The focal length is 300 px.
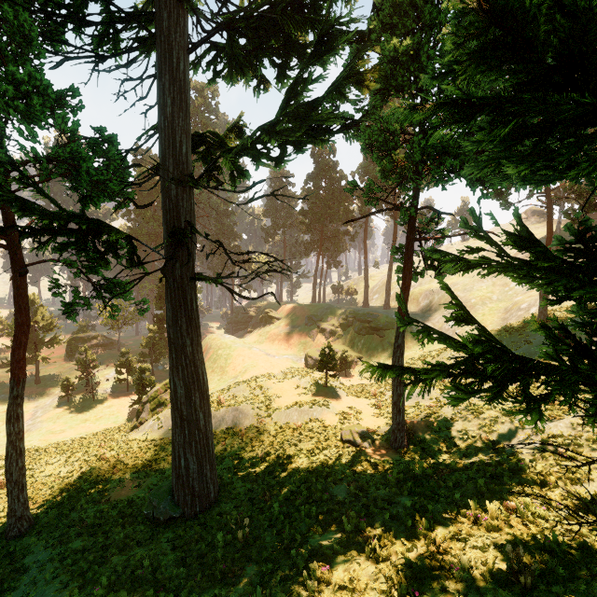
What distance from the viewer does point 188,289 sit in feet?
43.1

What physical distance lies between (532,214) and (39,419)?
10086cm

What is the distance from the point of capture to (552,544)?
6441 millimetres

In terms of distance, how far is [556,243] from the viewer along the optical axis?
511cm

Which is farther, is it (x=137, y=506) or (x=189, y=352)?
(x=137, y=506)

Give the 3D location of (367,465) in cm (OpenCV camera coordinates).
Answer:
(309, 755, 1345)

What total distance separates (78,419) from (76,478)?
2045 centimetres

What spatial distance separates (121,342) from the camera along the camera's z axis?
64.6 m

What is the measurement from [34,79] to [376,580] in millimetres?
19270

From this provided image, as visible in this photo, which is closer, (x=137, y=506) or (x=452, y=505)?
(x=452, y=505)

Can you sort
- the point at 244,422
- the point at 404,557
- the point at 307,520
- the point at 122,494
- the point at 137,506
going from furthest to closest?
the point at 244,422
the point at 122,494
the point at 137,506
the point at 307,520
the point at 404,557

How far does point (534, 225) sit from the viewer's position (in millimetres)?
62156

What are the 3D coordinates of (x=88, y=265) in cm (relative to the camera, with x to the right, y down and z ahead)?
(-1122, -177, 1592)

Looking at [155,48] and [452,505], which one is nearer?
[452,505]

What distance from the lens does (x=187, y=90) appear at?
12.9 m

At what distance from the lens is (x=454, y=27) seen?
2.87m

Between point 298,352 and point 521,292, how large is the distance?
31768 mm

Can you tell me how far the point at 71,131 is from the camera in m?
10.6

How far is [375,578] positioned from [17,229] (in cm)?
1897

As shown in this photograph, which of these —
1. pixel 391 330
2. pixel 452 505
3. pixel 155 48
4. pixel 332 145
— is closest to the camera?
pixel 452 505

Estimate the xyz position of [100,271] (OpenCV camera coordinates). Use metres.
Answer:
(-11.38, -1.53, 17.14)

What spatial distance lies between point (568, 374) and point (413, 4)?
50.1ft

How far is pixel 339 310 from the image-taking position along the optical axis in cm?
5150
